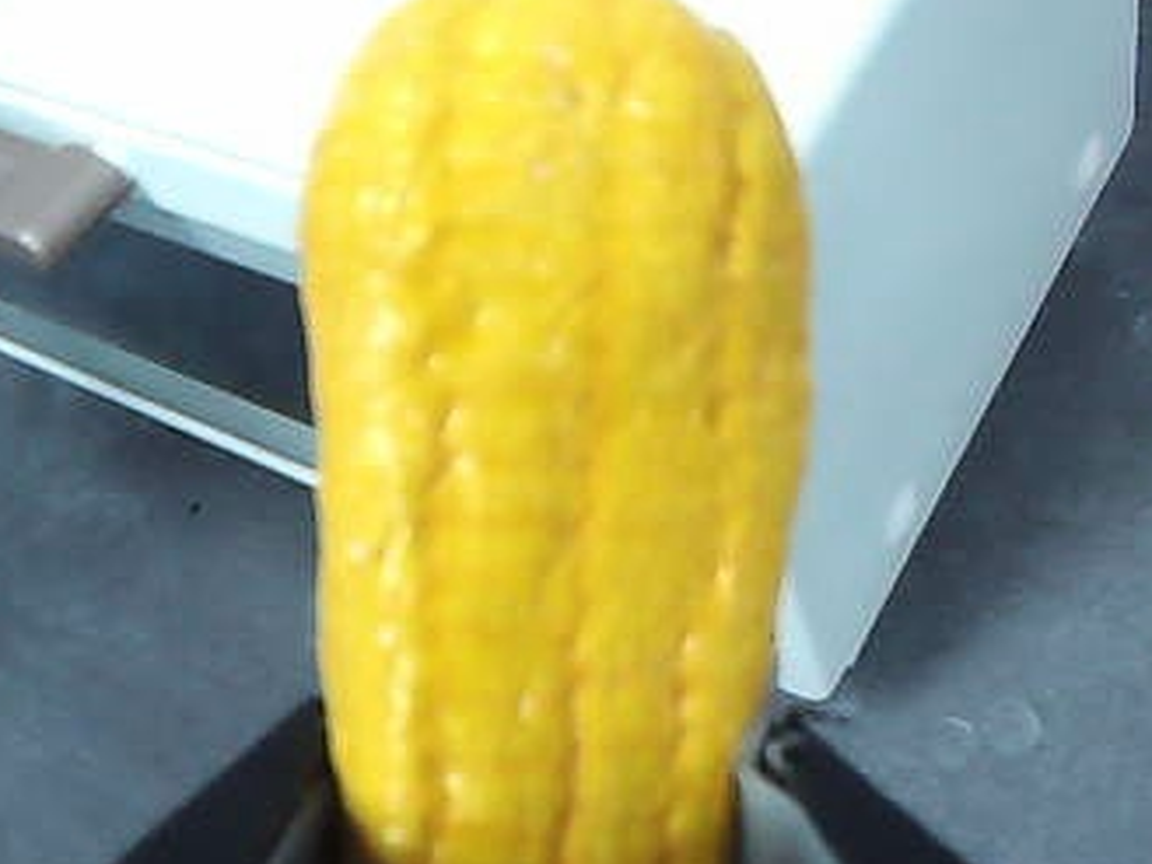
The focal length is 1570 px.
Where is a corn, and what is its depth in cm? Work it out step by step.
Location: (554, 236)
Edge pixels: (318, 608), (773, 615)
Size in pixels = sqrt((773 - 318)^2 + (615 - 608)^2) = 455 px
Real size ≈ 3.2 cm
Depth = focal length * real size / size in pixels = 1570 * 3.2 / 455 = 11.0 cm
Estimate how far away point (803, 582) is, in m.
0.35
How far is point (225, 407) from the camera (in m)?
0.48
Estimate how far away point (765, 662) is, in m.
0.12
